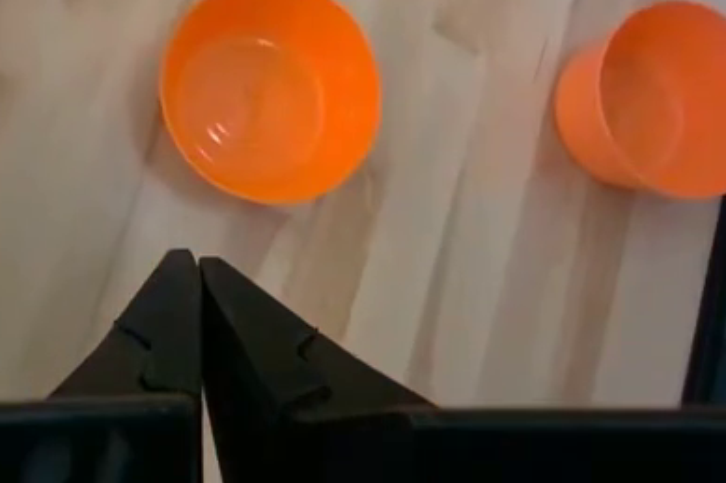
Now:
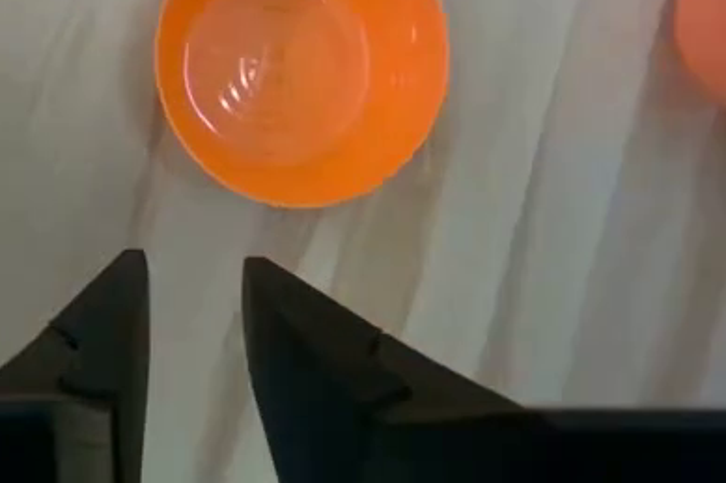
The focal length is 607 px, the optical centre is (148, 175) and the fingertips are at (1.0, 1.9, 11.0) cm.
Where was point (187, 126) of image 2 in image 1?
[183, 138]
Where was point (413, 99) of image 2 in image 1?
[355, 132]
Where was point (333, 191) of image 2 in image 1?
[291, 192]
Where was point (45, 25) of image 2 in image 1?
[74, 51]
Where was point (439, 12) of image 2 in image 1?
[375, 67]
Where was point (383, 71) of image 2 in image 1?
[332, 114]
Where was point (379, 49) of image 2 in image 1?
[330, 97]
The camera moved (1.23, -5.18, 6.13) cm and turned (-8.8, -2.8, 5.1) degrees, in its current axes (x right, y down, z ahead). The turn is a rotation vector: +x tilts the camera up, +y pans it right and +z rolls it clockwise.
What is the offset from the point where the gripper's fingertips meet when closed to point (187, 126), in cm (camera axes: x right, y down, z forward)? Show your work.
In image 1: (183, 138)
Lens distortion: small
With the camera's turn undone = (183, 138) rotated by (8.8, 2.8, -5.1) degrees = (206, 38)
Disparity in y = 38 − 126 = -88 px
Pixels from centre = 38 − 175 = -137 px
Depth = (focal length × move down − pixels from centre × move ahead) ÷ disparity = (607 × (-5.18) − (-137) × 6.13) ÷ (-88) = (-3144.26 − (-839.81)) ÷ (-88) = -2304.45 ÷ (-88) = 26.2 cm
Right of the camera = (x − centre x) × depth ÷ focal length = (187 − 148) × 26.2 ÷ 607 = 1.7 cm
Down from the camera = (y − centre y) × depth ÷ focal length = (126 − 175) × 26.2 ÷ 607 = -2.1 cm
From the fingertips = (right, down, depth) − fingertips = (1.7, -2.1, 26.2) − (1.0, 1.9, 11.0) = (0.7, -4.0, 15.2) cm
Between the fingers? no
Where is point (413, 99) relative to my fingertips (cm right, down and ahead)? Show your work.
In image 1: (355, 132)
Lens distortion: small
With the camera's turn undone = (355, 132) rotated by (8.8, 2.8, -5.1) degrees = (385, 14)
Disparity in y = 14 − 99 = -85 px
Pixels from centre = 14 − 175 = -161 px
Depth = (focal length × move down − pixels from centre × move ahead) ÷ disparity = (607 × (-5.18) − (-161) × 6.13) ÷ (-85) = (-3144.26 − (-986.93)) ÷ (-85) = -2157.33 ÷ (-85) = 25.4 cm
Right of the camera = (x − centre x) × depth ÷ focal length = (413 − 148) × 25.4 ÷ 607 = 11.1 cm
Down from the camera = (y − centre y) × depth ÷ focal length = (99 − 175) × 25.4 ÷ 607 = -3.2 cm
From the fingertips = (right, down, depth) − fingertips = (11.1, -3.2, 25.4) − (1.0, 1.9, 11.0) = (10.1, -5.1, 14.4) cm
Between the fingers? no
